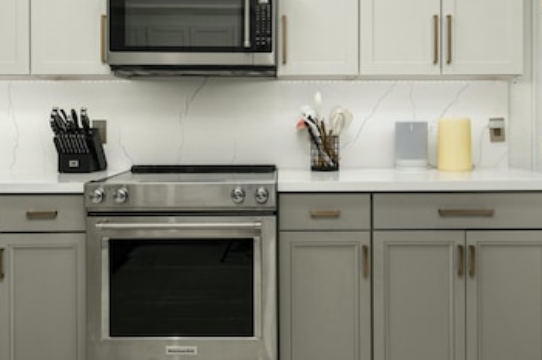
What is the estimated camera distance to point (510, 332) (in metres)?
2.69

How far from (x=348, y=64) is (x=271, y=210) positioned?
2.79ft

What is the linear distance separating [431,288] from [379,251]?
0.89 feet

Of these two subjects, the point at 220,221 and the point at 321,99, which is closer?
the point at 220,221

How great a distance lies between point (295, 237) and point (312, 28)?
100cm

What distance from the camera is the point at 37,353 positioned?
2633 mm

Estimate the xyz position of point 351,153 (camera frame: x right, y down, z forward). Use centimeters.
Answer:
(42, -14, 328)

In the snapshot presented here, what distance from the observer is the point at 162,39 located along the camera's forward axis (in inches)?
110

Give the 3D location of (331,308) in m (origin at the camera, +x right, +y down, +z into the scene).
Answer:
(0.25, 0.53, 2.66)

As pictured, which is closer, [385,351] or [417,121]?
[385,351]

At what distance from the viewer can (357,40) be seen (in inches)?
115

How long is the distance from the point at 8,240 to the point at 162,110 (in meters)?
1.03

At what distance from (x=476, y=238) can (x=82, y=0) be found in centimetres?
206

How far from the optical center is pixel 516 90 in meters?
3.32

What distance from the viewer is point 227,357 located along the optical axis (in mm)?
2601

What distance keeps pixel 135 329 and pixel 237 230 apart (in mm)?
582

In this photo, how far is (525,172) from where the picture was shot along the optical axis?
3.04 m

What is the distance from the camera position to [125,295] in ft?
8.46

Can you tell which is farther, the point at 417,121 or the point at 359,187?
the point at 417,121

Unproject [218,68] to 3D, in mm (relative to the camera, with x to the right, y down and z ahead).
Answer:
(-242, -512, 2837)

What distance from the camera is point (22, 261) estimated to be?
8.56ft
